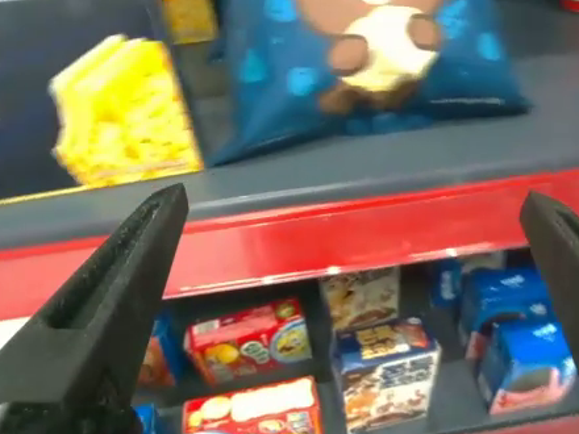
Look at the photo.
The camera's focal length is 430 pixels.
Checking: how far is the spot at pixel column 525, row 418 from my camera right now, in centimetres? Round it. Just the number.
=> 55
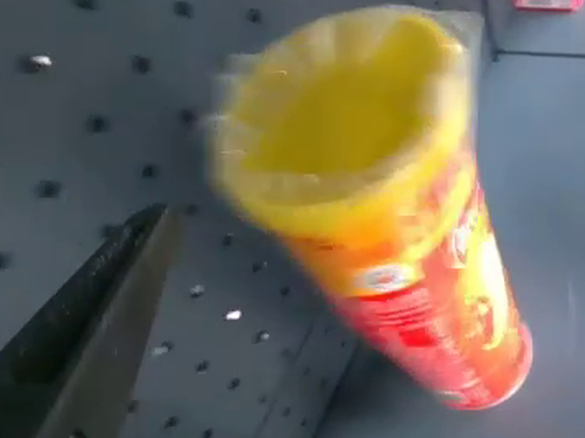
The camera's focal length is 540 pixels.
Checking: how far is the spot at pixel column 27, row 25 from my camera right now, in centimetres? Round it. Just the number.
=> 16
